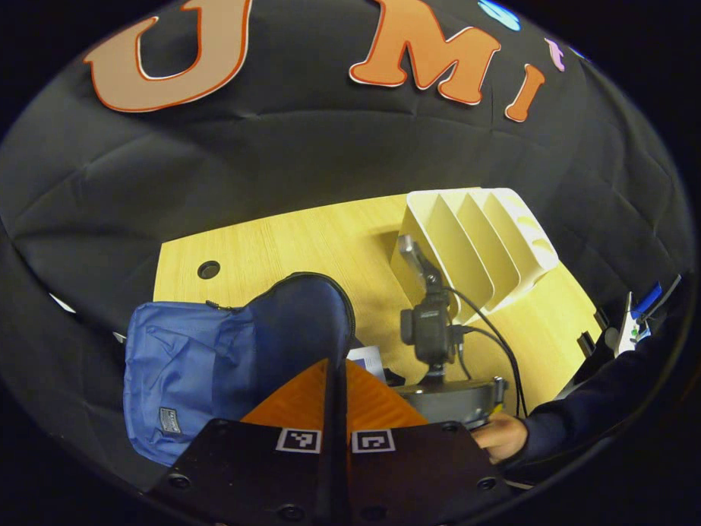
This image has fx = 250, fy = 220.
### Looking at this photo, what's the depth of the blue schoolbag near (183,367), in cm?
24.2 cm.

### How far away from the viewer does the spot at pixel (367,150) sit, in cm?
51.3 cm.

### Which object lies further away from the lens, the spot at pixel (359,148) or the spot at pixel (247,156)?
The spot at pixel (359,148).

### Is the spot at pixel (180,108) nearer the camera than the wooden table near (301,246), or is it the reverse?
The spot at pixel (180,108).

